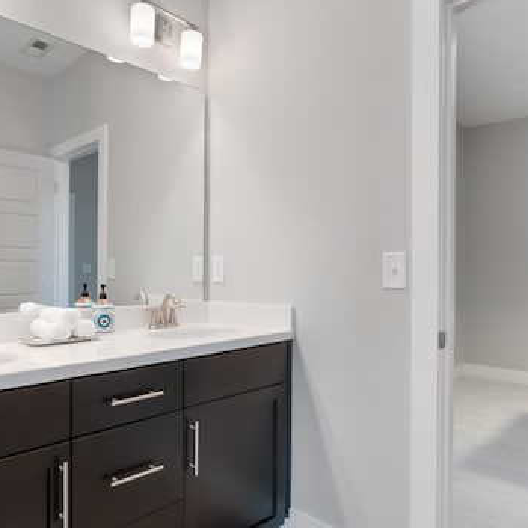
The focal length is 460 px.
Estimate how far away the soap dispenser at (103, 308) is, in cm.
183.4
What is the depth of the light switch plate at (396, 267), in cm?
160.7
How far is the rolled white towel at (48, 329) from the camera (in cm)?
155.9
